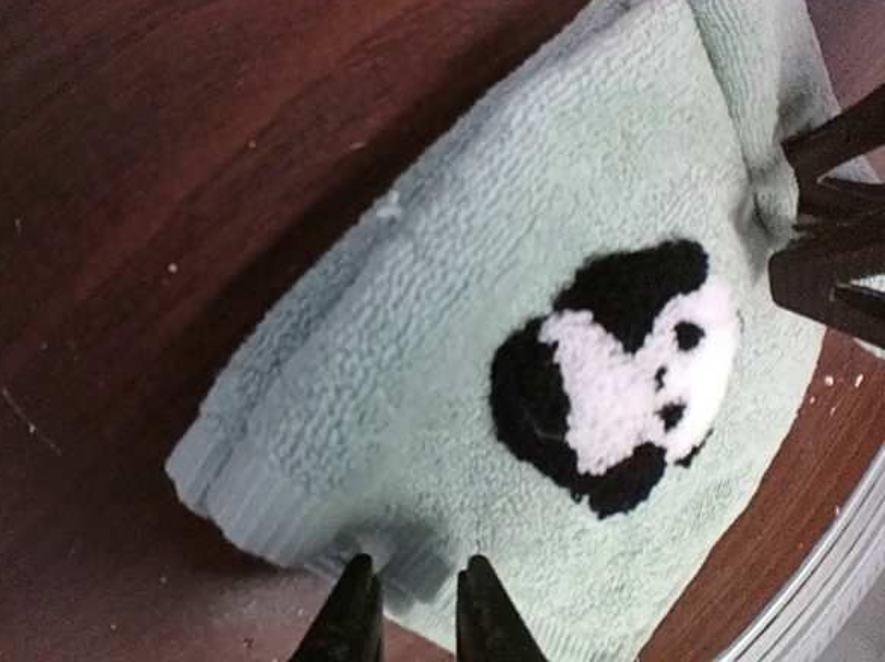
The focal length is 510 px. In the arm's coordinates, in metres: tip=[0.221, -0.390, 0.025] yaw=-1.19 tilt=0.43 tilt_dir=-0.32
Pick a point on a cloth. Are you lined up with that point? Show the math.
Cloth: pixel (493, 375)
Spot straight below the gripper: (412, 565)
Gap right in the image ≈ 0.014 m
Gap up in the image ≈ 0.042 m
Image right, in the arm's axes = (cos(yaw), sin(yaw)) = (cos(-1.19), sin(-1.19)) = (0.372, -0.928)
Image up, in the arm's axes = (-sin(yaw), cos(yaw)) = (0.928, 0.372)
Move = gap right × image right + gap up × image up = 0.014 × (0.372, -0.928) + 0.042 × (0.928, 0.372) = (0.044, 0.003) m
Target = tip + move = (0.221, -0.390) + (0.044, 0.003) = (0.265, -0.387) m
Distance to move = √(0.044² + 0.003²) = 0.044 m
Lined up (within 0.02 m)? 0.044 ≥ 0.02, so no
